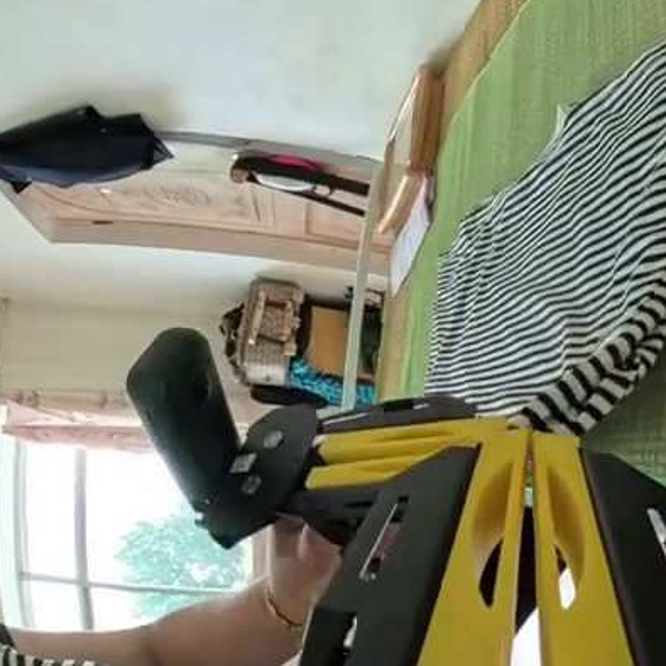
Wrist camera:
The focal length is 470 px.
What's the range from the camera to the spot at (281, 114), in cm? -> Around 169.4 centimeters.
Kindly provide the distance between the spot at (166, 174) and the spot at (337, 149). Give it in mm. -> About 858 millimeters apart.
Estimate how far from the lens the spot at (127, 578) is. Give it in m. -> Approximately 3.718 meters.
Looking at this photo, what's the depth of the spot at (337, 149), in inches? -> It's about 72.6 inches away.
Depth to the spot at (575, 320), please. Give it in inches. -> Looks like 15.6 inches.
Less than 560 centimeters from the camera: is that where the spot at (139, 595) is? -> Yes.
